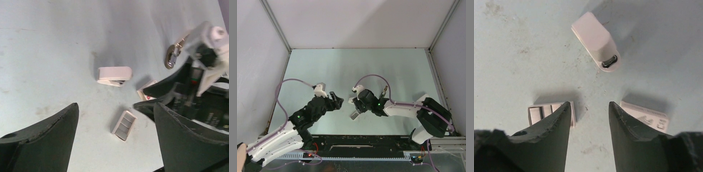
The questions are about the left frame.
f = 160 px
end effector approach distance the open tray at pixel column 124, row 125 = 62 mm
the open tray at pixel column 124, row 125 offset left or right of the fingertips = 14 mm to the right
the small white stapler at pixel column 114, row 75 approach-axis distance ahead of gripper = 117 mm
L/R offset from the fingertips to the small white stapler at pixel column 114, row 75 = 4 mm to the left
